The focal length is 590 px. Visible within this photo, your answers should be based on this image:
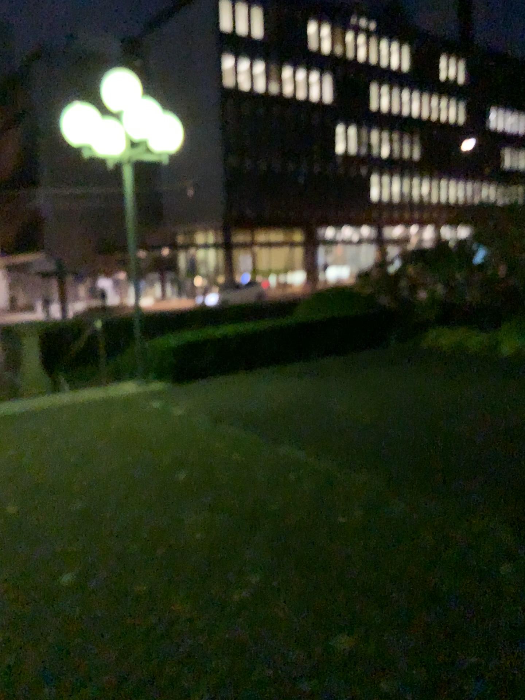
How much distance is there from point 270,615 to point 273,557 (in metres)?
0.52

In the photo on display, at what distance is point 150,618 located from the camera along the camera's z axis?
2.69 meters

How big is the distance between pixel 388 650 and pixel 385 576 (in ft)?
1.86

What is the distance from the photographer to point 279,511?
3.80 m

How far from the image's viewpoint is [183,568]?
10.2 feet

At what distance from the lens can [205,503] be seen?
3990mm

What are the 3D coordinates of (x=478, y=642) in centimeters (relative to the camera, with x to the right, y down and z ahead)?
(89, 122, 242)

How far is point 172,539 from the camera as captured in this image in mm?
3467

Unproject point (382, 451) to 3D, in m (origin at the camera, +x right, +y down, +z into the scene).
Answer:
(1.00, 0.90, 4.90)

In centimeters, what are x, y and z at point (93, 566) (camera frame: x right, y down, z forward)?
(-91, 120, 319)

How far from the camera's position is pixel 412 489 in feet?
13.3

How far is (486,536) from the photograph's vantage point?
128 inches

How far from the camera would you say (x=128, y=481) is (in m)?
4.49

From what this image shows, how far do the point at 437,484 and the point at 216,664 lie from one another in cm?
229

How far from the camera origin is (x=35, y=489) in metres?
4.39
